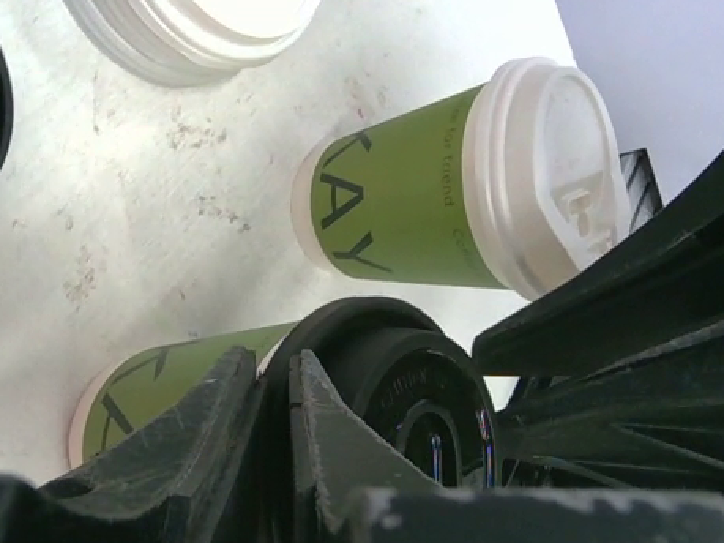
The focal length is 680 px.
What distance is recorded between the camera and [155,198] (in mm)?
251

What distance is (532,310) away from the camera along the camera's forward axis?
0.206 m

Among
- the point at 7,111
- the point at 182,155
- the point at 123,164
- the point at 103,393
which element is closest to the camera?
the point at 7,111

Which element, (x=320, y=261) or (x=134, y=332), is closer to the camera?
(x=134, y=332)

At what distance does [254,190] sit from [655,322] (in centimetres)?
16.7

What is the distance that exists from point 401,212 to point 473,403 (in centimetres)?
9.7

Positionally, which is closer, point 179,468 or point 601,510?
point 601,510

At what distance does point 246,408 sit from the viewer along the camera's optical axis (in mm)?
118

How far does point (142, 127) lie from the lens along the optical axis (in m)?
0.248

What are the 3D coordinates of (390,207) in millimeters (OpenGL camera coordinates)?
(10, 24, -263)

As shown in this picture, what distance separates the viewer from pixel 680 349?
0.173 meters

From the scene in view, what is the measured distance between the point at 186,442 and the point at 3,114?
5.78 inches

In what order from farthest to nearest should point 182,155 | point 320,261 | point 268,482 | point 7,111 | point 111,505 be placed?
point 320,261
point 182,155
point 7,111
point 268,482
point 111,505

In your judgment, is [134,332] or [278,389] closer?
[278,389]

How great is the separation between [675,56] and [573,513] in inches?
24.93

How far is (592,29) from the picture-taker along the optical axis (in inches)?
23.47

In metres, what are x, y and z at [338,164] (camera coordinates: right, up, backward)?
(-0.011, 0.044, -0.287)

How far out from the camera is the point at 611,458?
19.5cm

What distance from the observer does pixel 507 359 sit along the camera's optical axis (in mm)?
211

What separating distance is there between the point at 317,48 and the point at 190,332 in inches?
5.95

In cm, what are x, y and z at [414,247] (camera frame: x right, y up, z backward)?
(1.9, 0.9, -26.3)

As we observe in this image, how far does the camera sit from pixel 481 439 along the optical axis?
0.184 meters

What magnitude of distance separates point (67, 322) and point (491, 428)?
14.1 cm
